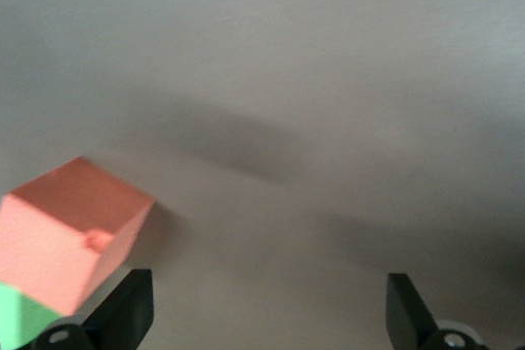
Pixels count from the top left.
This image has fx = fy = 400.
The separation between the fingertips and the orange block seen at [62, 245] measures 5.2 inches.
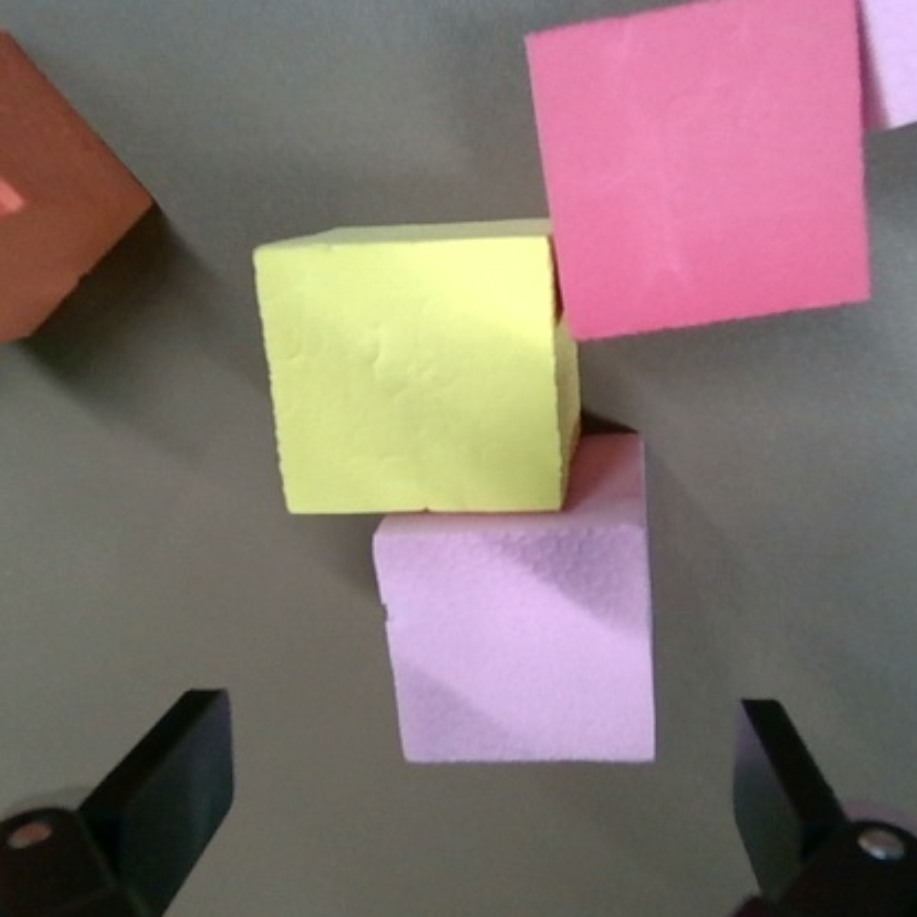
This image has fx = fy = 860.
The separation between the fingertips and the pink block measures 1.2 inches.
